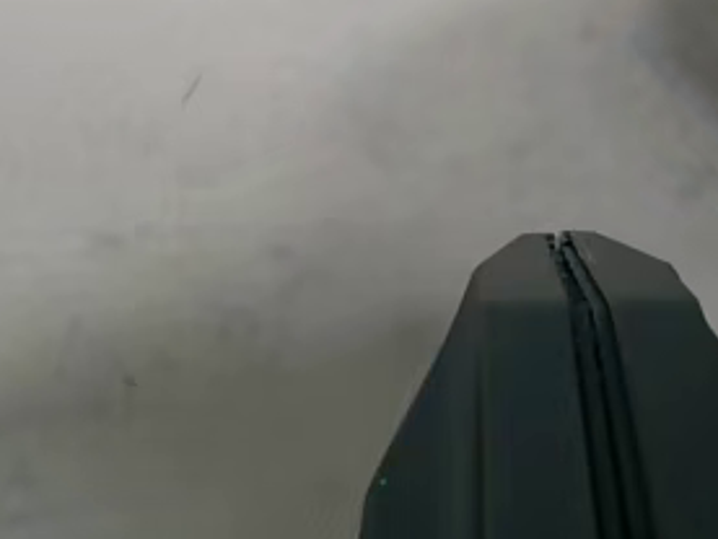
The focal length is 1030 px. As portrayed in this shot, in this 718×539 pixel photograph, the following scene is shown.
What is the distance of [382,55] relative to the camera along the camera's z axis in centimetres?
19.4

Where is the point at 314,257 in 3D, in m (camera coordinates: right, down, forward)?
(-0.007, -0.002, 0.163)

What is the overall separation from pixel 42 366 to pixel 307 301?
38 mm

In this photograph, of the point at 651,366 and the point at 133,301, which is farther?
the point at 133,301

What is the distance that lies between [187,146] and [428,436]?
0.115 meters

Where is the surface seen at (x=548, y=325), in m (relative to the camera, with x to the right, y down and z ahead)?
(0.014, 0.004, 0.074)

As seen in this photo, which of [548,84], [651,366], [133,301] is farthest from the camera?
[548,84]

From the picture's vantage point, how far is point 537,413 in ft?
0.219

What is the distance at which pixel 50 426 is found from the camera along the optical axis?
0.144 m

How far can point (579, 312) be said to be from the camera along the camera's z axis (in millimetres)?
75

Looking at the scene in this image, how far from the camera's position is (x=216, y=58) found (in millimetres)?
191

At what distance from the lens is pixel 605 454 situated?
64 mm

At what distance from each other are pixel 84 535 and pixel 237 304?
40 mm

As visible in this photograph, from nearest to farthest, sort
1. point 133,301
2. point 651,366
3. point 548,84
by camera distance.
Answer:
point 651,366 < point 133,301 < point 548,84

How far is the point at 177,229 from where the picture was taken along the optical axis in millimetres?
166

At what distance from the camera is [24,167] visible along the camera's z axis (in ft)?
0.569

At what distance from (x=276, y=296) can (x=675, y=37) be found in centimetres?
10.4

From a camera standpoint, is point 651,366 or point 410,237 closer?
point 651,366

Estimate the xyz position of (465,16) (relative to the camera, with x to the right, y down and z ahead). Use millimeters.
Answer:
(21, -51, 203)

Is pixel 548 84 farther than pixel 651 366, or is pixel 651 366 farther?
pixel 548 84

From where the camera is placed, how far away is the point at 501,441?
0.065 meters

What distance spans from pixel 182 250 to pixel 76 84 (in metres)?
0.044
